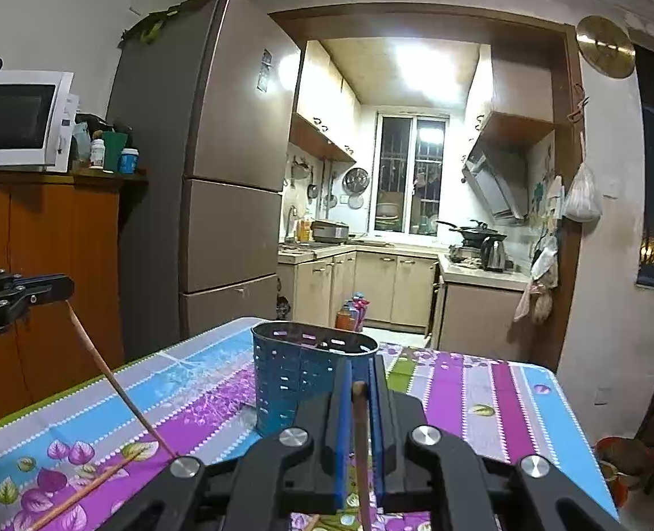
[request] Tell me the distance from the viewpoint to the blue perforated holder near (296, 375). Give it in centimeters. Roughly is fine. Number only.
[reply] 38
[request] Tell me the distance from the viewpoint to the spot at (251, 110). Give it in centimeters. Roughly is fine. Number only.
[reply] 118
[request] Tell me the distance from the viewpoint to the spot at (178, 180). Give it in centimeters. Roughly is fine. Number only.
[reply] 100
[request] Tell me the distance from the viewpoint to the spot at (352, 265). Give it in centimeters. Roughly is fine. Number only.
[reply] 321
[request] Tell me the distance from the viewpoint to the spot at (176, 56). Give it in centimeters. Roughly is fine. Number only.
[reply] 99
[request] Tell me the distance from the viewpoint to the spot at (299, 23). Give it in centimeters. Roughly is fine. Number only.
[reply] 157
